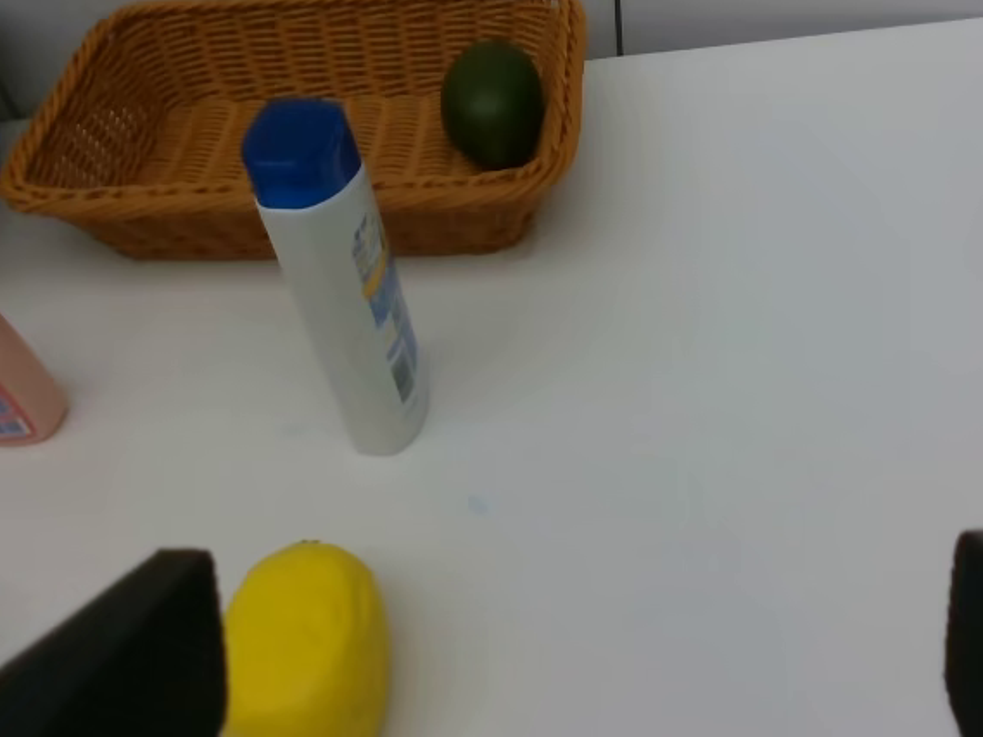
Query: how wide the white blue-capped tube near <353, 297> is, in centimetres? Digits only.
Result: 4.1
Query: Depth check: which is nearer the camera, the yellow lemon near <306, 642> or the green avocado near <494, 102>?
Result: yellow lemon
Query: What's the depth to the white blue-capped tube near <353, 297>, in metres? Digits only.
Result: 0.399
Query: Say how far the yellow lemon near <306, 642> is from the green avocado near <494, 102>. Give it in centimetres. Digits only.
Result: 30.9
